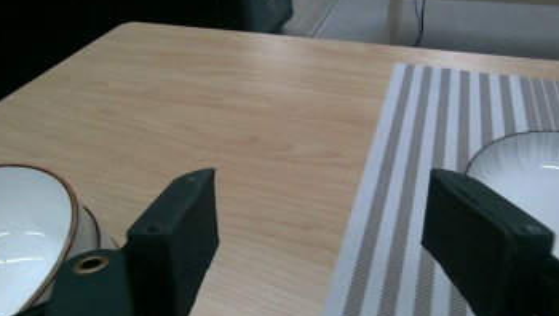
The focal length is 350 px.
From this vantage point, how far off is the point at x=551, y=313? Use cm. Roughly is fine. 6 centimetres.
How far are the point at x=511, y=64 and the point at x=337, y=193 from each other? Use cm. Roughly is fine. 32 centimetres.
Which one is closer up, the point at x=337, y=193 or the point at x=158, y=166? The point at x=337, y=193.
